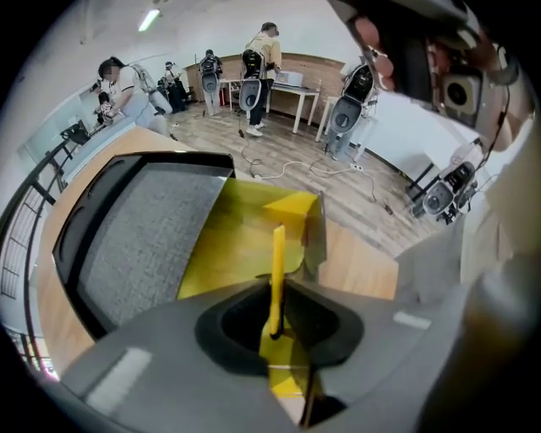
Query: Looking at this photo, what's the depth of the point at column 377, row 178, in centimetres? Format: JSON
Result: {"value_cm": 167.9}
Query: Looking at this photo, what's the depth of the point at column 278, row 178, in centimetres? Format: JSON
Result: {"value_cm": 140.1}
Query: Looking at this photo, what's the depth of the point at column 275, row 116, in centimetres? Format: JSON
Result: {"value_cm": 258.2}
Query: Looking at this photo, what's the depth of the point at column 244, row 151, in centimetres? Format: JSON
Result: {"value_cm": 163.0}
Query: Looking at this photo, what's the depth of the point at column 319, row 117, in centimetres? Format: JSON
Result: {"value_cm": 226.2}
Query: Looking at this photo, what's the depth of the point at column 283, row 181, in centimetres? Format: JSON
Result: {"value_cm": 138.7}
